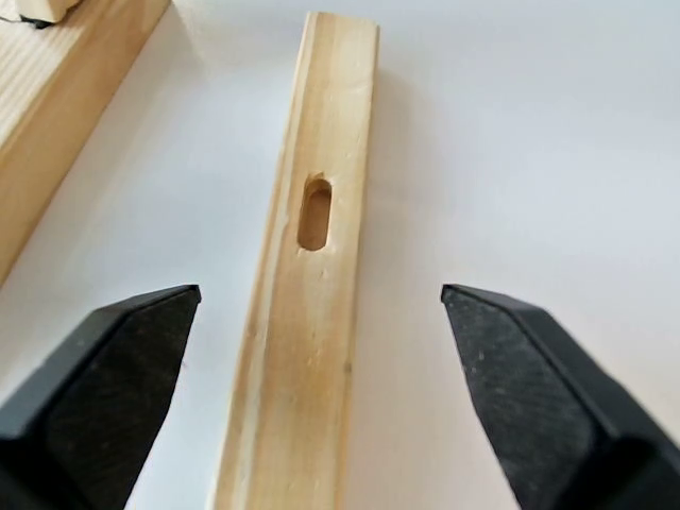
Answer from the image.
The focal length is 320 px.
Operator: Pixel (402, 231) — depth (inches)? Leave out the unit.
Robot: 5.3
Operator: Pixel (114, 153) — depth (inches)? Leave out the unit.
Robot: 5.7
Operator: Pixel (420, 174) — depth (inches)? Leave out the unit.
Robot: 5.8
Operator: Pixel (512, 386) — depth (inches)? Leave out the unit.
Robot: 2.6
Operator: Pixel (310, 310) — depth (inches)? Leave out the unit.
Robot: 3.9
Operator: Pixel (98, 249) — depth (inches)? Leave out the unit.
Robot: 5.1
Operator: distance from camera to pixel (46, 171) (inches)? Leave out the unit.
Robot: 5.1
